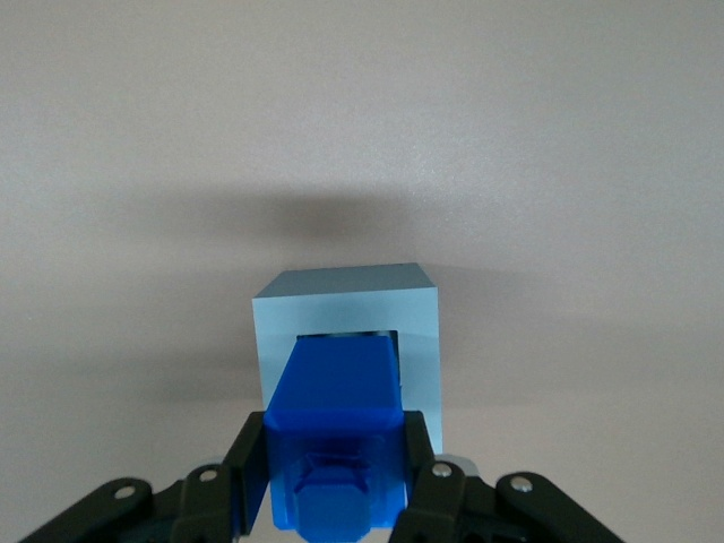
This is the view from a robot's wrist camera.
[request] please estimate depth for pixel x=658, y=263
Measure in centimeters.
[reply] 29.0 centimetres
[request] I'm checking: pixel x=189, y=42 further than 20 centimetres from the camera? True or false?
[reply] true
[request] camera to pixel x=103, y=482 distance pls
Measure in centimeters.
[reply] 30.7 centimetres
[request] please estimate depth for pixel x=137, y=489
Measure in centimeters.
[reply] 10.2 centimetres
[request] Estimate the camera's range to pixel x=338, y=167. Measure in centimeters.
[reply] 27.8 centimetres
